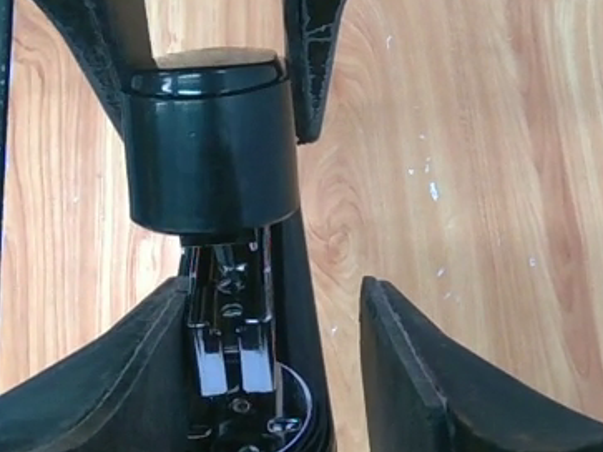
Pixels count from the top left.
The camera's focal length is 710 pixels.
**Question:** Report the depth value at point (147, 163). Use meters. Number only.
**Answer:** 0.111

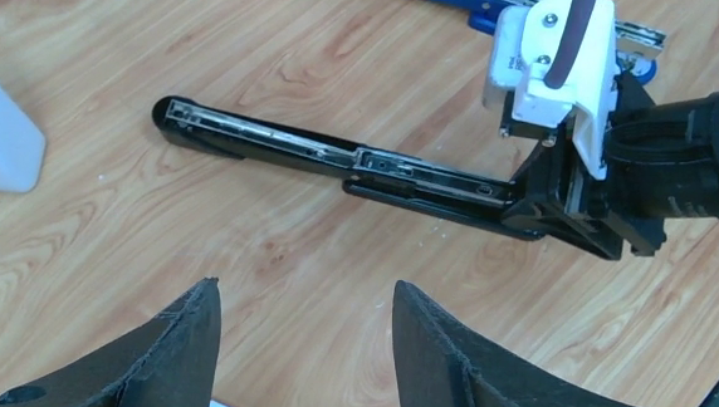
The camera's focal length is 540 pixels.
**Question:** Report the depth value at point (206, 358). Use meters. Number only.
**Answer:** 0.119

